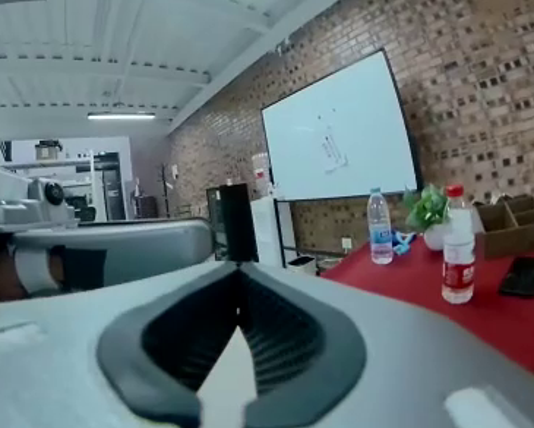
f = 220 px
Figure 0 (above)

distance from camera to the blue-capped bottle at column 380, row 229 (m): 0.65
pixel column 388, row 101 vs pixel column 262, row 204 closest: pixel column 388, row 101
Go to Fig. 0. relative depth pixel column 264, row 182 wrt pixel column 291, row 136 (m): 0.44
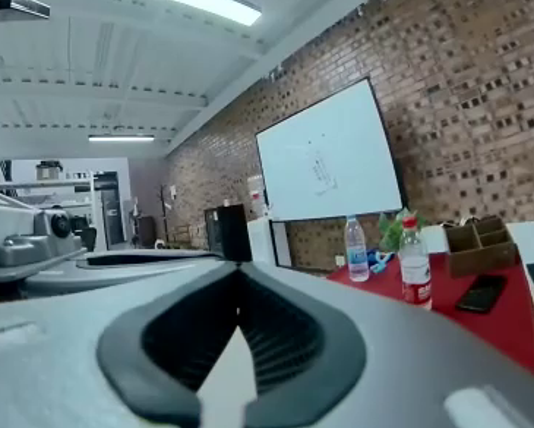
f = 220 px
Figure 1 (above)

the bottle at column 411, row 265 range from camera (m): 0.49
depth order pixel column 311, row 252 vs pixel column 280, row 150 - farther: pixel column 311, row 252
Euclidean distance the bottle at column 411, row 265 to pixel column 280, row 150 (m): 1.63
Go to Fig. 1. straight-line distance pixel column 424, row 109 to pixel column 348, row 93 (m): 0.57
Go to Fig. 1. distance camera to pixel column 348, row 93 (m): 1.38
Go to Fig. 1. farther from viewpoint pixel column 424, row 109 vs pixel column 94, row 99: pixel column 94, row 99
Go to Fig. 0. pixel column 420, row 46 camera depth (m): 1.12
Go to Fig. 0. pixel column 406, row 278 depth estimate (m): 0.56
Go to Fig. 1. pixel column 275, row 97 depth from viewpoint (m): 2.22
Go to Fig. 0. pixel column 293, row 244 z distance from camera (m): 2.45
